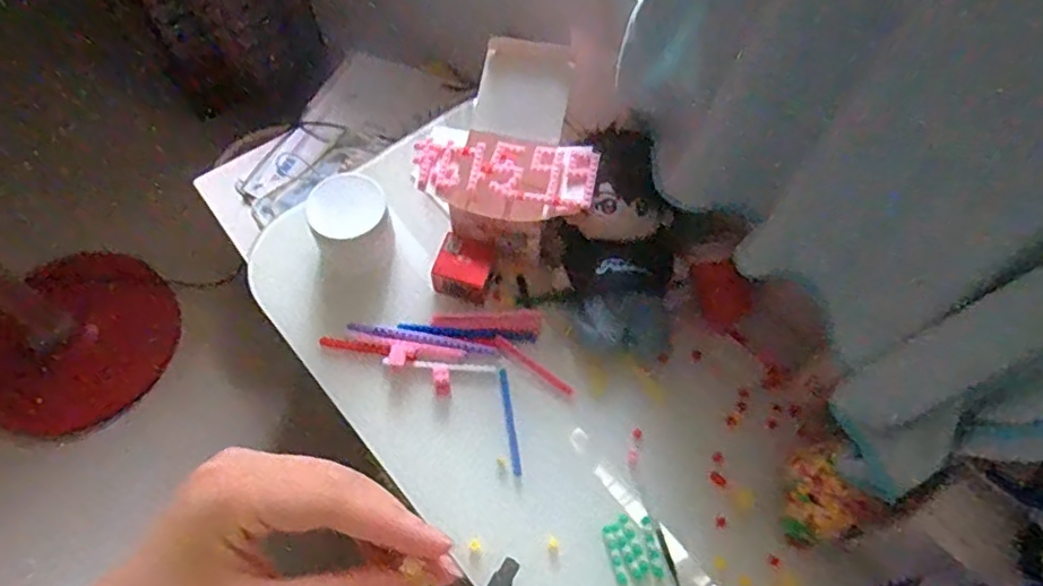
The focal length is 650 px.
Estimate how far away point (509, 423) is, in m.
0.617
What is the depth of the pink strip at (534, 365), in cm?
63.8
